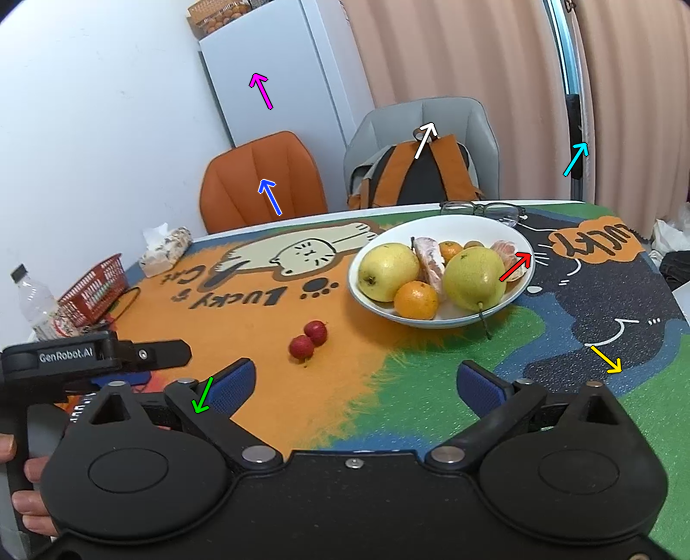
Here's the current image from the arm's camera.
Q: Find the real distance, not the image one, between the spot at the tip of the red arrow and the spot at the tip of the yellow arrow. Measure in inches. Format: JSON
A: {"result_in": 6.1}
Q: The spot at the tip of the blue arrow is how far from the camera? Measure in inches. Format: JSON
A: {"result_in": 45.8}
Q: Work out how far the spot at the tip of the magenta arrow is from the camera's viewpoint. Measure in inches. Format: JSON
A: {"result_in": 40.2}
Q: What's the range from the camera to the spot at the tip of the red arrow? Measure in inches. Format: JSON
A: {"result_in": 12.0}
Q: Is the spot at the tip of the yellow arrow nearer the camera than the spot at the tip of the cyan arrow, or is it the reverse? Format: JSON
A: {"result": "spot at the tip of the yellow arrow"}
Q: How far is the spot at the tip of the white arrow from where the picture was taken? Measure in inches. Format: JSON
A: {"result_in": 32.7}
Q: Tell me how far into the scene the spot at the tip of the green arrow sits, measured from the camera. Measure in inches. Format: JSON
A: {"result_in": 2.7}
